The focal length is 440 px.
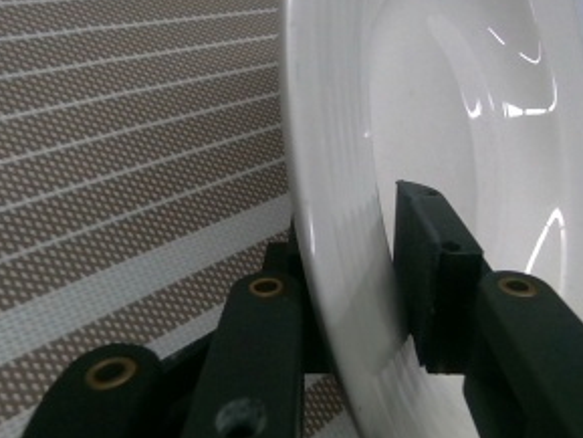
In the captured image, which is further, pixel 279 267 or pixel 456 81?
pixel 456 81

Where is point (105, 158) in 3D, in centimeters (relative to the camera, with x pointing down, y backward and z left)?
(-1.8, -13.2, 5.4)

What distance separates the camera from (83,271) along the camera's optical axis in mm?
118

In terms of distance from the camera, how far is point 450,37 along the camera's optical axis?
0.165 meters

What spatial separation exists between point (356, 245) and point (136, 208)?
0.075m

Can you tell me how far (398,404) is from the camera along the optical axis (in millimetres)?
77

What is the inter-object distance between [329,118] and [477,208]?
109 millimetres

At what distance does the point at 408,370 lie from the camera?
0.268ft

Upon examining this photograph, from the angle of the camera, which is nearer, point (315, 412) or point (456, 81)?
point (315, 412)

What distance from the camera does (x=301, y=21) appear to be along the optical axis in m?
0.079

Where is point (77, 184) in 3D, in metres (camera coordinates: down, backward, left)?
(-0.010, -0.126, 0.059)

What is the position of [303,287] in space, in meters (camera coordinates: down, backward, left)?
(0.013, -0.081, -0.002)

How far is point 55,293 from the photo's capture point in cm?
11.3

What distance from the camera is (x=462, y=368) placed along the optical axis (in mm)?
78

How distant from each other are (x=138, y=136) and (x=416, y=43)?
0.101 m

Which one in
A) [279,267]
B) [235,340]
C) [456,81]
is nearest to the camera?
[235,340]

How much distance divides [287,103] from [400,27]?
9.1 centimetres

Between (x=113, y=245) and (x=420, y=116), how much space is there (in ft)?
0.355

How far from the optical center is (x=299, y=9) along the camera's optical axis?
0.261 feet

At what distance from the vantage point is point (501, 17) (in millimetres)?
167

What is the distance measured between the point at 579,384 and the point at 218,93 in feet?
0.458

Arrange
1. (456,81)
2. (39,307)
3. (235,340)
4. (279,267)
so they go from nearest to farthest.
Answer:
(235,340) → (279,267) → (39,307) → (456,81)

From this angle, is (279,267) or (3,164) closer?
(279,267)
